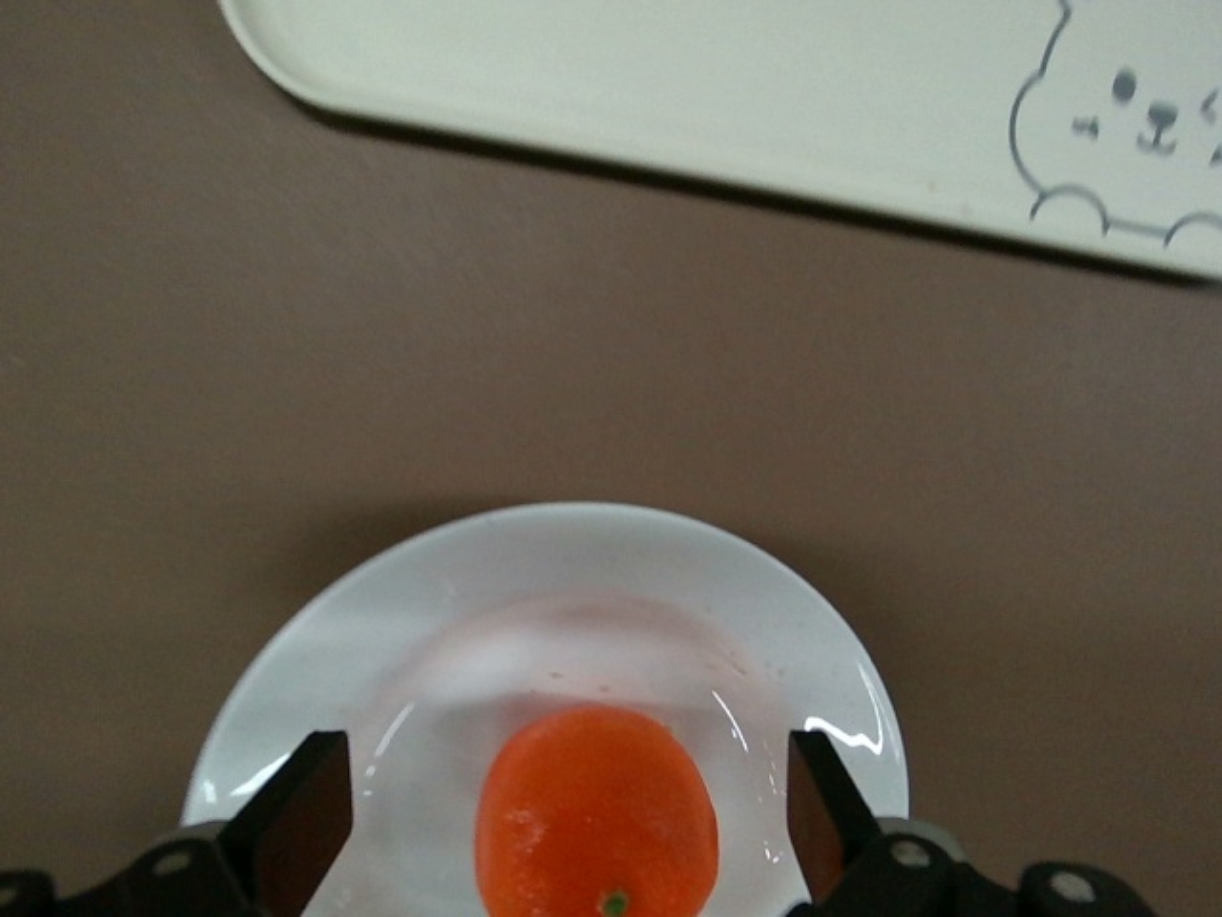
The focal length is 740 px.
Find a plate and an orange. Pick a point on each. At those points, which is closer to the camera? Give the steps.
Plate: at (503, 619), depth ≈ 24.0 cm
Orange: at (596, 822), depth ≈ 20.5 cm
Compare the depths: 20.5 < 24.0
Closer: orange
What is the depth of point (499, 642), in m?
0.244
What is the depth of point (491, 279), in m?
0.232
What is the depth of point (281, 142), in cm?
21.7
